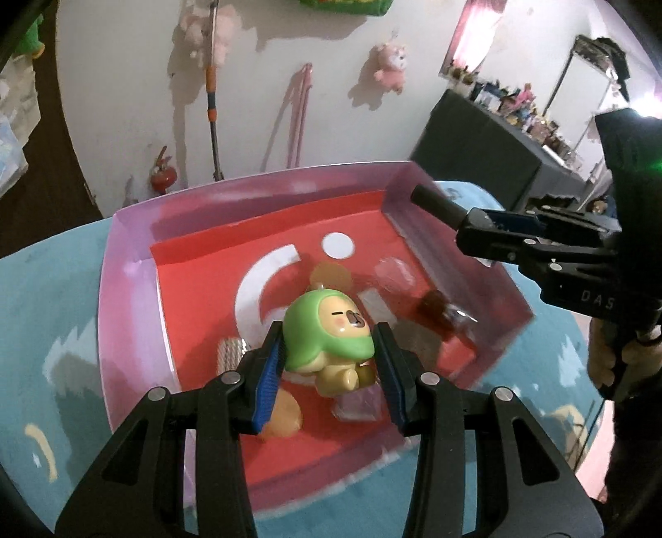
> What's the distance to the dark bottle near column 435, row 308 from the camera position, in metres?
Estimated at 0.215 metres.
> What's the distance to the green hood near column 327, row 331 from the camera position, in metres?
Estimated at 0.091 metres.
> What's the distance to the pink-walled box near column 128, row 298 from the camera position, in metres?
Estimated at 0.148 metres.
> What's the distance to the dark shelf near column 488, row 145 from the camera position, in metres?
Estimated at 0.919 metres.
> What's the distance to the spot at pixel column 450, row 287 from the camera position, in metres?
Estimated at 0.259 metres.
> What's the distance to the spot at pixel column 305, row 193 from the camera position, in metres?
Estimated at 0.242 metres.
